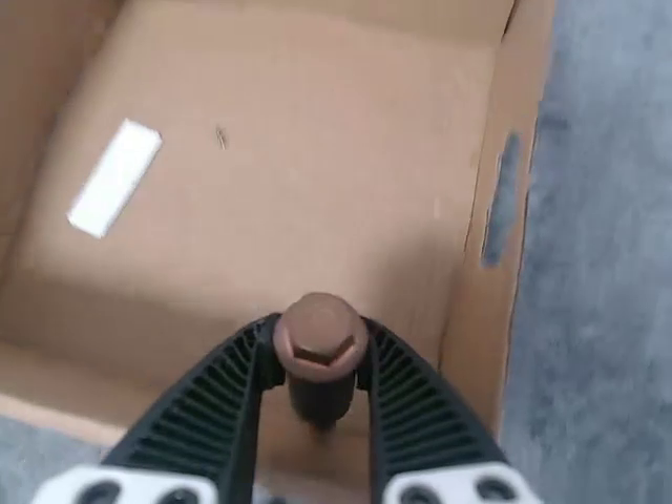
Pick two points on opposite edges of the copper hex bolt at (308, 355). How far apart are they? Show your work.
Actual size: about 1.9 cm
Endpoints: (274, 345), (355, 370)
Size in the image = sqrt((355 - 274)^2 + (370 - 345)^2) = 85 px
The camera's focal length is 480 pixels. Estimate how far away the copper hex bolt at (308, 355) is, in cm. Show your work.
Distance = focal length * actual size / size in the image = 480 * 1.9 / 85 = 10.7 cm
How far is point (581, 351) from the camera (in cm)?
17.8
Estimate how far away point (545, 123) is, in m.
0.202
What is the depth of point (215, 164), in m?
0.202
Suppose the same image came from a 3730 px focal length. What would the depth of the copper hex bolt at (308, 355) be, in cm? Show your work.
Distance = focal length * actual size / size in the image = 3730 * 1.9 / 85 = 83.4 cm
